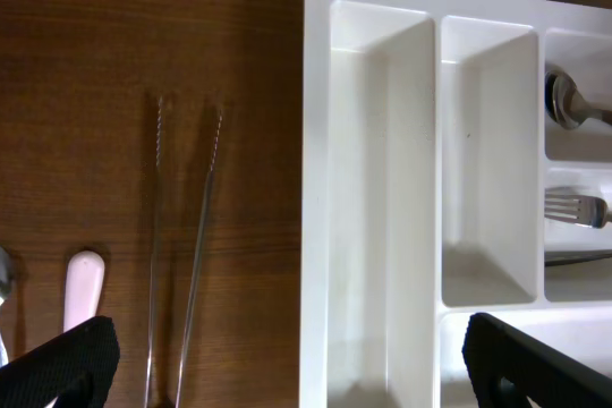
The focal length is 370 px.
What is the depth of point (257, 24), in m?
0.270
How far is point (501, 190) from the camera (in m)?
0.284
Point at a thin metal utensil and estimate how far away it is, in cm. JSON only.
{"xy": [210, 173], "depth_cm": 26.1}
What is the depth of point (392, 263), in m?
0.281
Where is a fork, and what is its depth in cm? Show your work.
Location: (572, 209)
Endpoints: (597, 228), (601, 200)
Span in pixels = sqrt((601 - 597)**2 + (228 - 200)**2) = 28 px
Actual span ~ 2.4 cm
Depth = focal length * actual span / span in pixels = 370 * 2.4 / 28 = 31.7 cm
